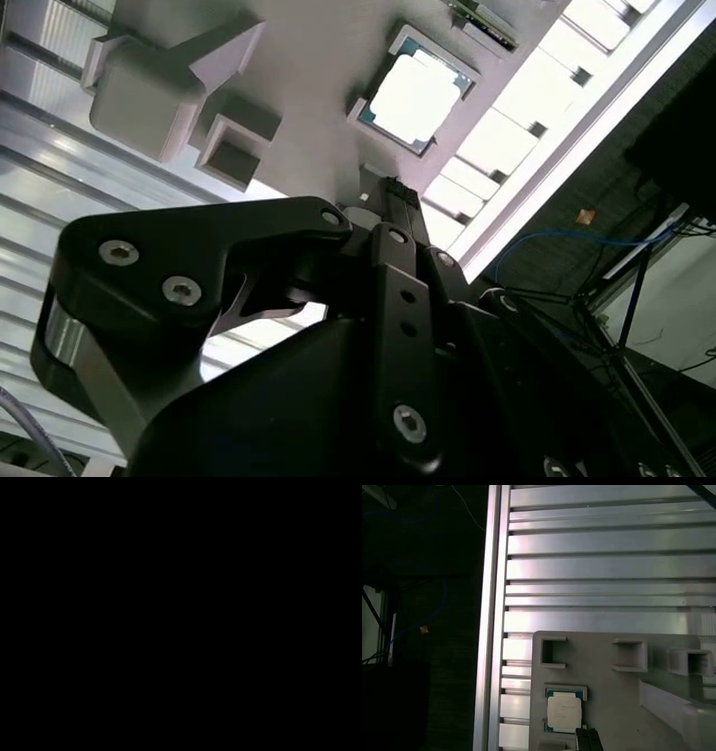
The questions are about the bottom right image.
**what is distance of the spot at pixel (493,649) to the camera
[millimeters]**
319 millimeters

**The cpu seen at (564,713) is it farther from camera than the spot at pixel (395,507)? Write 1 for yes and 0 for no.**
0

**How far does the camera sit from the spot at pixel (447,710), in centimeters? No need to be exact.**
112 centimeters

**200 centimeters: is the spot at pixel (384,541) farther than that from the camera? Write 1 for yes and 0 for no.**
0

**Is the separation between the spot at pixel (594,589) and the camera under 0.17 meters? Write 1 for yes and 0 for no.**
0

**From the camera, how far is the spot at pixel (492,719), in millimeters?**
309 millimeters

